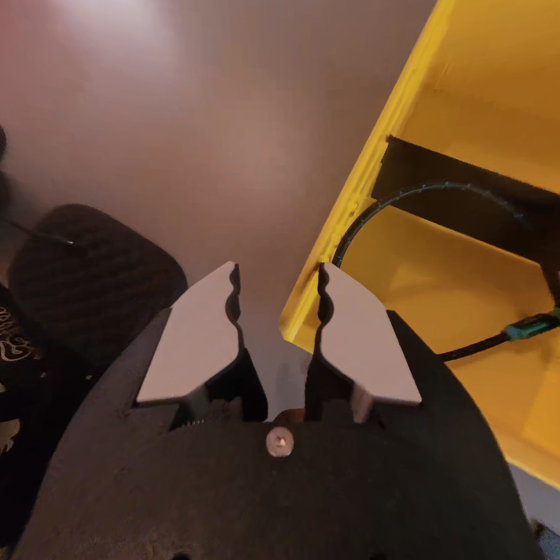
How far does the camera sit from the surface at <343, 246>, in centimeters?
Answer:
15.4 cm
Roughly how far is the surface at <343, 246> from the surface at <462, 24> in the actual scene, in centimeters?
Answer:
20.0 cm
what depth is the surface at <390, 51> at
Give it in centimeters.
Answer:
24.9 cm
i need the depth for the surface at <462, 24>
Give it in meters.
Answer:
0.179 m
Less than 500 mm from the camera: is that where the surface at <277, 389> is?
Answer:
Yes
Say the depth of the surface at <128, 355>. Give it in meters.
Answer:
0.073 m
